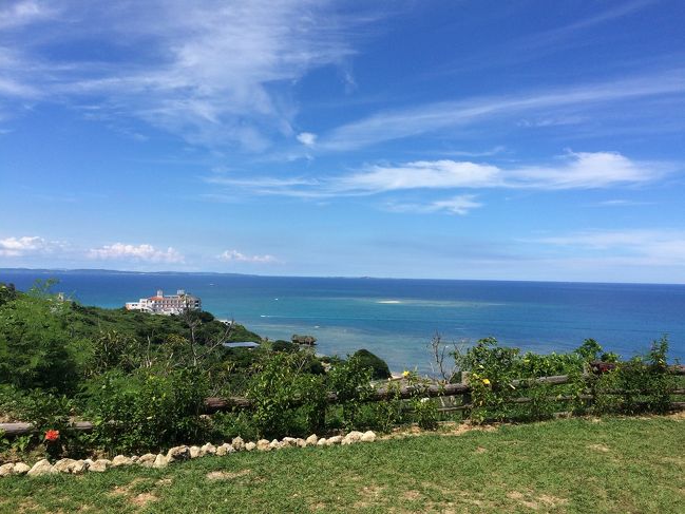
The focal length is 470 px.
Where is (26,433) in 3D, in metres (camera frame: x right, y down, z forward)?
(-4.35, 2.44, 6.47)

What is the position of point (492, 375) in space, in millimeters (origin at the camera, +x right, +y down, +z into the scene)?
(2910, 2302, 9119)

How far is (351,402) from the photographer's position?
831 centimetres

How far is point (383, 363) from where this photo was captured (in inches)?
1653

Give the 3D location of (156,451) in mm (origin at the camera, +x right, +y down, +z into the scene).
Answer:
(-2744, 2874, 6932)

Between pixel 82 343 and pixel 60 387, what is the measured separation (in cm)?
88

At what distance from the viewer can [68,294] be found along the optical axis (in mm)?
10860

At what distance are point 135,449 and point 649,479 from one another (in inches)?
279

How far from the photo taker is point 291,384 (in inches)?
312

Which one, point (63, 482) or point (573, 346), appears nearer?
point (63, 482)

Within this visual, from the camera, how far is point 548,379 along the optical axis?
9495 mm

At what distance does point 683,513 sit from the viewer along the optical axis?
5244 millimetres

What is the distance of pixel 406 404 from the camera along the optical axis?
8702 millimetres

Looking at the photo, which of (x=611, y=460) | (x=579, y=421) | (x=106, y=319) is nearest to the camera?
(x=611, y=460)

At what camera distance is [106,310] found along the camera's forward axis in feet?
176

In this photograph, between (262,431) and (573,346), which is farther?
(573,346)

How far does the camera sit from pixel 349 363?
842cm

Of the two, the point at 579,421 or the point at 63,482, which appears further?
the point at 579,421

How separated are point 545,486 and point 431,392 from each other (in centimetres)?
304

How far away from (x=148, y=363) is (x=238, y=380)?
769 centimetres

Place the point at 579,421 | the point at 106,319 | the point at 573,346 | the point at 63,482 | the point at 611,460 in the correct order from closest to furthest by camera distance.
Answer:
the point at 63,482 < the point at 611,460 < the point at 579,421 < the point at 106,319 < the point at 573,346

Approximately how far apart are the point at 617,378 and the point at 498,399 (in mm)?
2743

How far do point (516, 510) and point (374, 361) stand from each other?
35219 mm
